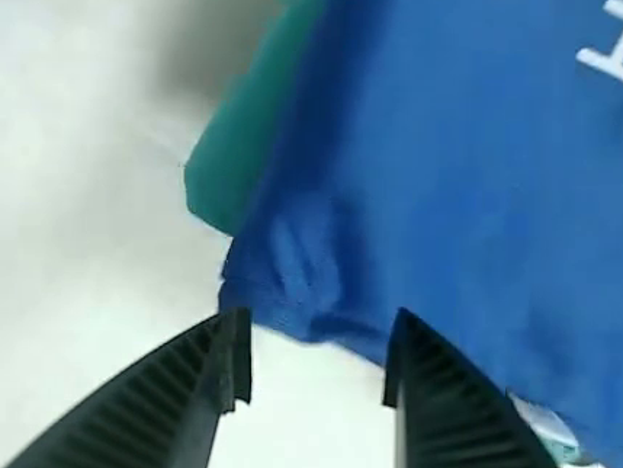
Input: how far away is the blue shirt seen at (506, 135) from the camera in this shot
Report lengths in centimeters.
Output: 16.4 centimeters
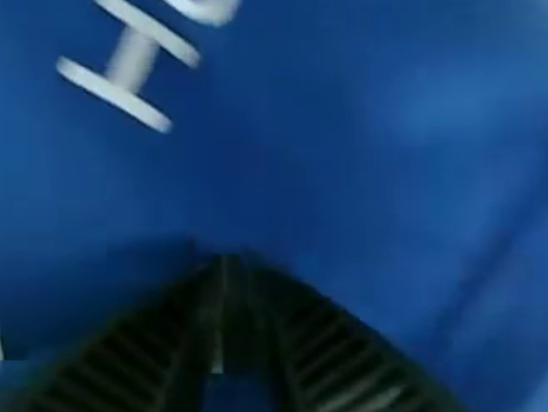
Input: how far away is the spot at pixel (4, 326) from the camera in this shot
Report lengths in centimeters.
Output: 14.3 centimeters
